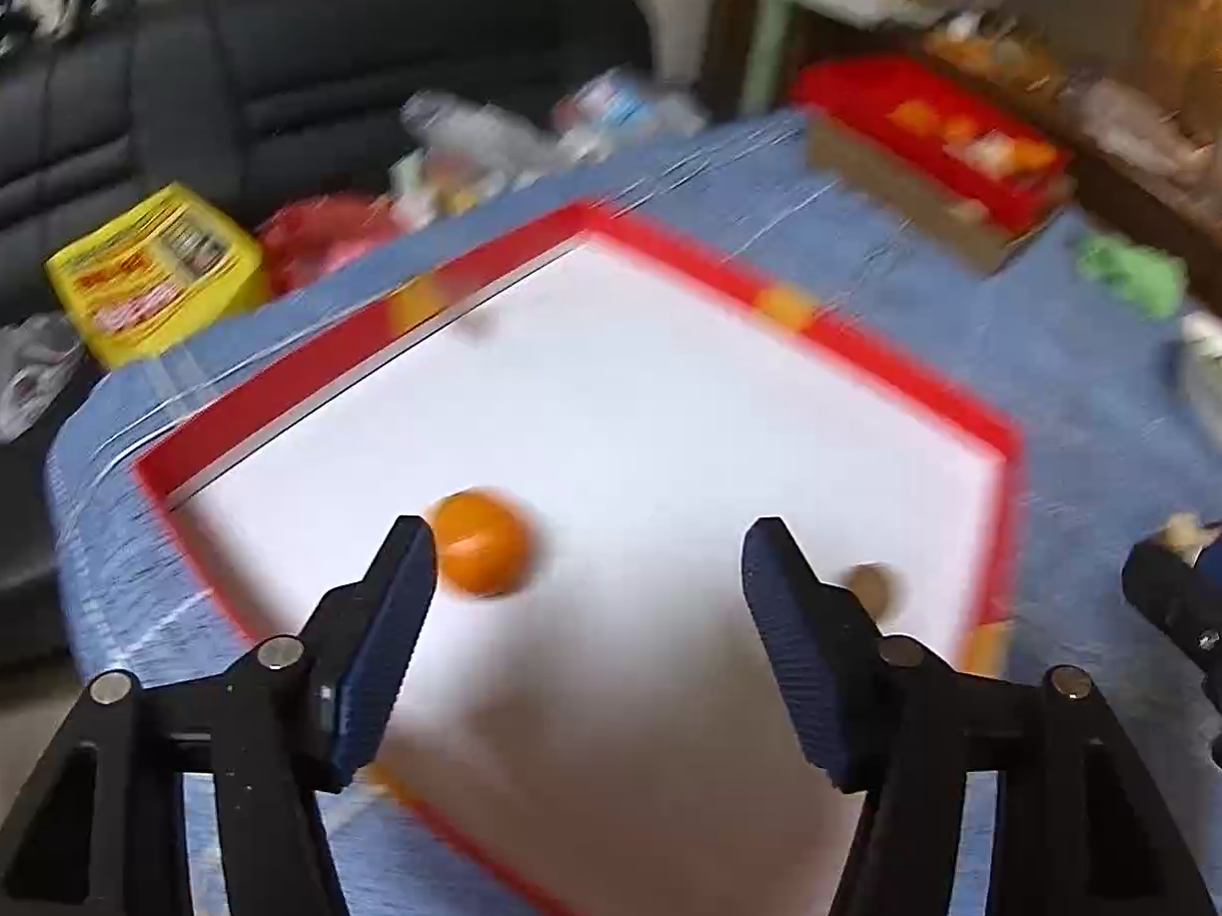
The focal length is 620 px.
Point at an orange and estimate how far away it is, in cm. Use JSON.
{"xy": [483, 542], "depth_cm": 16.5}
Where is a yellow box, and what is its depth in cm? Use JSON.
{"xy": [155, 271], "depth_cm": 63.1}
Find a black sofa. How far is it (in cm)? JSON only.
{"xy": [75, 146], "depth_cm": 68.9}
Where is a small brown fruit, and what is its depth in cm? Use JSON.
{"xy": [871, 582], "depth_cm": 18.7}
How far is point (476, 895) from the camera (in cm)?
11.2
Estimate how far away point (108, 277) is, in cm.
61.3
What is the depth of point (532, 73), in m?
1.104
